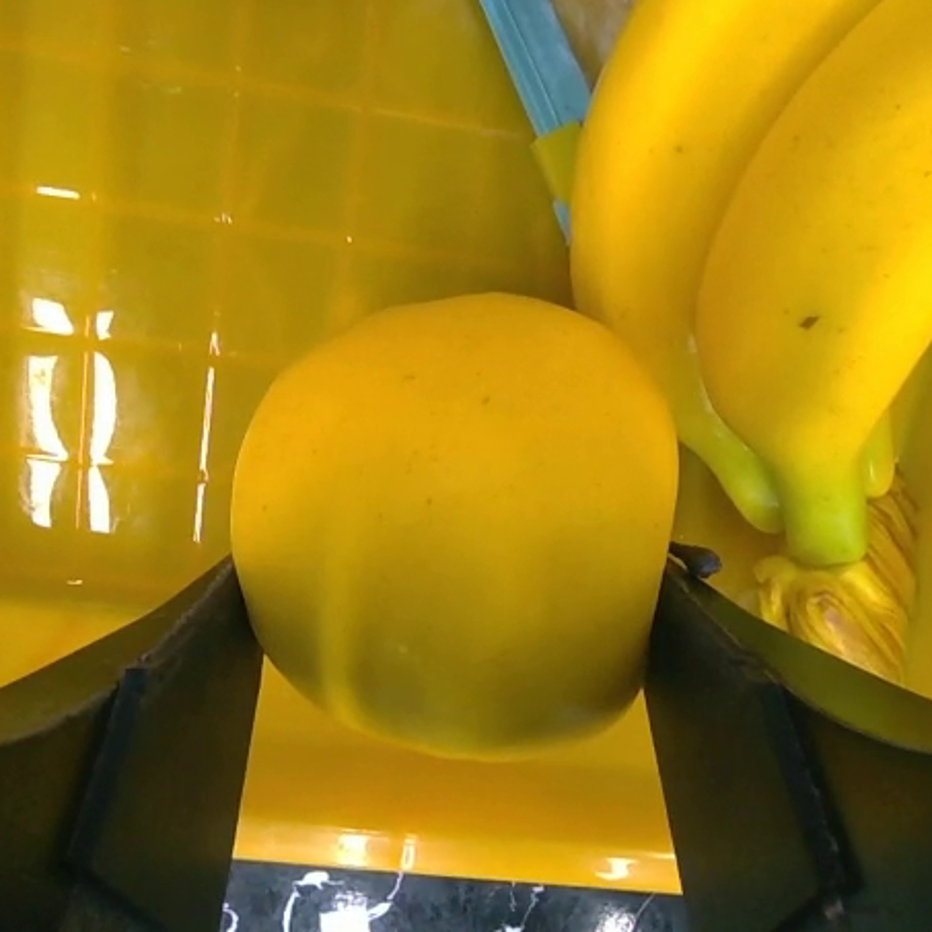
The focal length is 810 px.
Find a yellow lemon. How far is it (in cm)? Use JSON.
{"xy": [455, 480], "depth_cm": 11.0}
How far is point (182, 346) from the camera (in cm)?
17.2
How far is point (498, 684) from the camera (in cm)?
11.2
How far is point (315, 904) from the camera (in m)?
0.21
